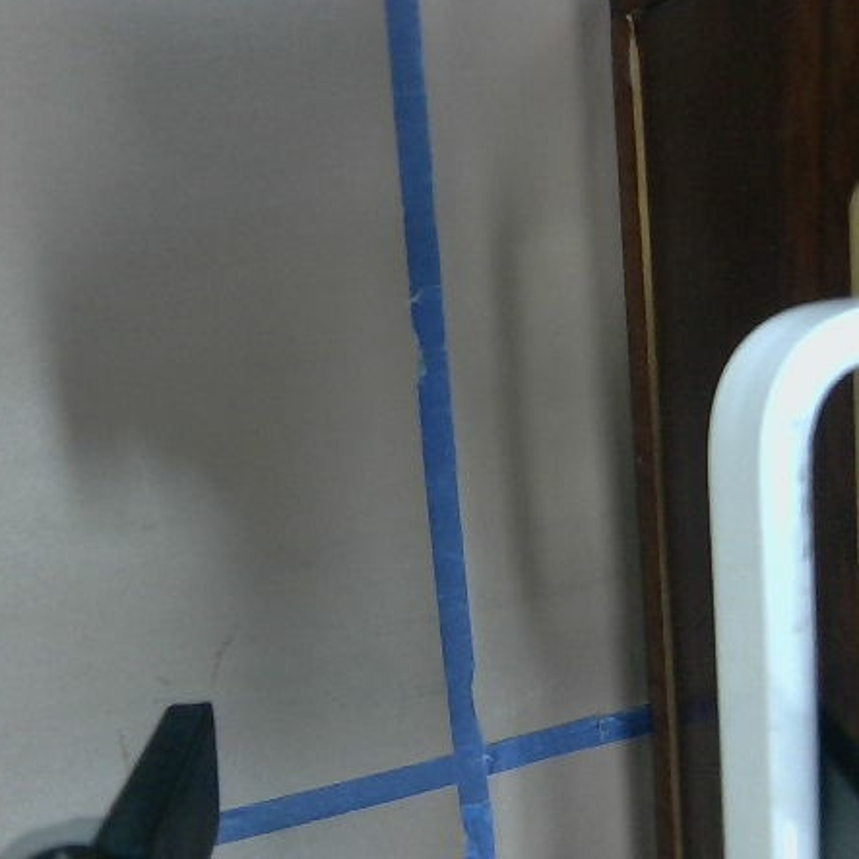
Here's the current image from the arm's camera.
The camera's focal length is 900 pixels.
Does the white handle at 780,571 appear on the left or right relative to the tool tip? Reply in plain English. From what I can see, right.
